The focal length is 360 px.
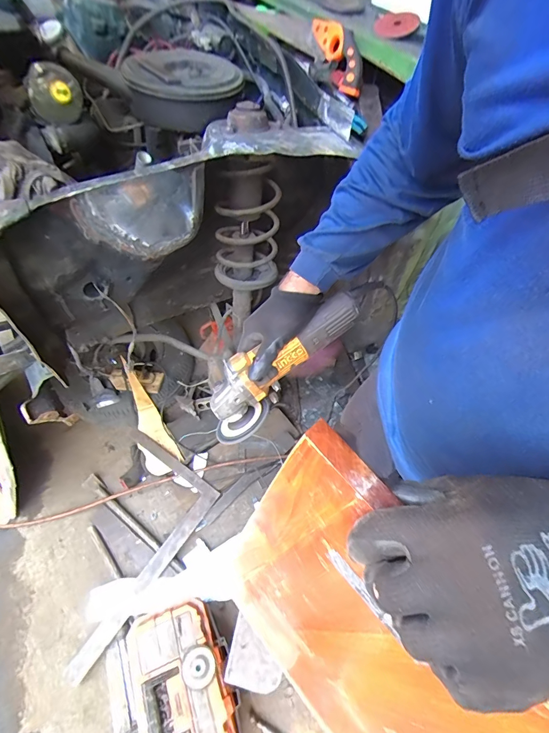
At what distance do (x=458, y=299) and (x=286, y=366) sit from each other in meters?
0.277

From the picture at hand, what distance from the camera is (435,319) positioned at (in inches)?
12.65

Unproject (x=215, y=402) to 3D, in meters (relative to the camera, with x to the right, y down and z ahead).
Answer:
(-0.088, 0.053, 0.532)

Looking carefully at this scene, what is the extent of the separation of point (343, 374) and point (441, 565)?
57.53 inches

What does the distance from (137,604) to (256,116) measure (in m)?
1.288

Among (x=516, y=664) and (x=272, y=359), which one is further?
(x=272, y=359)

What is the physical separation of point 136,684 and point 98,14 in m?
2.025

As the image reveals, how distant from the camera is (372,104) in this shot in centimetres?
79.9

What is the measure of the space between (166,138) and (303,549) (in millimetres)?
898

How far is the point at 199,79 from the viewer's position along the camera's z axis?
2.495 feet

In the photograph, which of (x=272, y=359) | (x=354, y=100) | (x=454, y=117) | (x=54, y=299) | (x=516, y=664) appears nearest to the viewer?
(x=516, y=664)

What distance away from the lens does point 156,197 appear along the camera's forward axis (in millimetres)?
570

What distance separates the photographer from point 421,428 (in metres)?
0.360

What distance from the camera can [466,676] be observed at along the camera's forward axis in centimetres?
17.3

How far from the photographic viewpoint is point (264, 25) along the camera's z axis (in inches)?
38.34

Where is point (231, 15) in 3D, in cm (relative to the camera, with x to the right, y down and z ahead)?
(-12.3, -100.2, 103.1)

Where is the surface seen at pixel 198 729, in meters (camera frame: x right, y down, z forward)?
(-0.168, 0.800, 0.795)

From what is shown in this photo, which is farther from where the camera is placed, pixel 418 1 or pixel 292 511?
pixel 418 1

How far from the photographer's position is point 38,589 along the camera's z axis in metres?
1.108

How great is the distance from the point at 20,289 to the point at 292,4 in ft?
3.273

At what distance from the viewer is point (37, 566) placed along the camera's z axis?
1.140 m

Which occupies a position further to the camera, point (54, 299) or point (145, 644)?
point (145, 644)

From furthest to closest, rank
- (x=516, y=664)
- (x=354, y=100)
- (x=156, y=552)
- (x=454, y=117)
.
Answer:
(x=156, y=552) > (x=354, y=100) > (x=454, y=117) > (x=516, y=664)
